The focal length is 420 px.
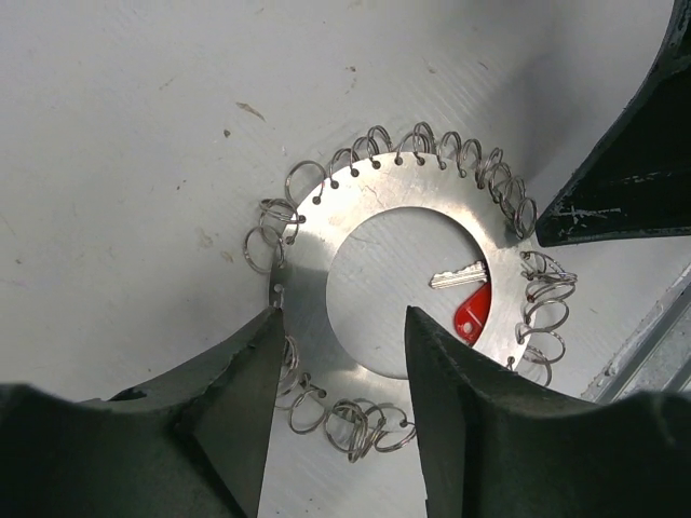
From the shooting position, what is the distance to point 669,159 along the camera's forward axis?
6.22 inches

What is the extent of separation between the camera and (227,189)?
0.674 feet

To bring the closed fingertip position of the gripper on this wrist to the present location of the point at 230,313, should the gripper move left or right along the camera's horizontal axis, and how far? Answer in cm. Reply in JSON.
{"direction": "left", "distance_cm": 5.6}

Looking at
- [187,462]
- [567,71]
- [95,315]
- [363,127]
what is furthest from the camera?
[567,71]

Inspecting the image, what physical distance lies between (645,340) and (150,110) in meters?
0.298

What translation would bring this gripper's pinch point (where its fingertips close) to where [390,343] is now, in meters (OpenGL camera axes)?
(0.022, -0.023, -0.067)

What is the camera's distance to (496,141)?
22.9cm

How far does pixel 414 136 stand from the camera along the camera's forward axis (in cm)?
22.0

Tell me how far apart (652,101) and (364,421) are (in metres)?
0.183

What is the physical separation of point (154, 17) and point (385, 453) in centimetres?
24.4

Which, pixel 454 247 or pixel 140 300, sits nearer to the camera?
pixel 140 300

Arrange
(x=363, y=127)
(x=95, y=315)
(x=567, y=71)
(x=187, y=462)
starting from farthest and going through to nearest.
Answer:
(x=567, y=71) → (x=363, y=127) → (x=95, y=315) → (x=187, y=462)

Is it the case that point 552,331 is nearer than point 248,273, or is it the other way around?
point 248,273

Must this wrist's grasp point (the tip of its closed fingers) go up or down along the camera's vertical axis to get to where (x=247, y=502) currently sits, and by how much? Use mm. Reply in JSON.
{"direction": "down", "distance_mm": 37}

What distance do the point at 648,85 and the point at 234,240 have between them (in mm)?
180

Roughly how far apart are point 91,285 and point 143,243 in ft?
0.098

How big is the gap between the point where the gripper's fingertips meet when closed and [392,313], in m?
0.072

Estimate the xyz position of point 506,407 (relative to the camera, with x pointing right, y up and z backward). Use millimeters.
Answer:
(24, -21, -63)

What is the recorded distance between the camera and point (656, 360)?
246mm

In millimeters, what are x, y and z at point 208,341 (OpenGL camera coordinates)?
(-65, -37, -202)

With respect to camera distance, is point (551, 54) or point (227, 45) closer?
point (227, 45)

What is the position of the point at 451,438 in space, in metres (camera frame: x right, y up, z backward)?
(0.021, -0.034, -0.083)

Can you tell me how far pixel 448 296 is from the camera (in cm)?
22.2

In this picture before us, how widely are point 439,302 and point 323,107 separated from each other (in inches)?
4.60

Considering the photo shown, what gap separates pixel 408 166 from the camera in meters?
0.220

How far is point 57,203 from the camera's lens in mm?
193

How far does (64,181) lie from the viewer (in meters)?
0.194
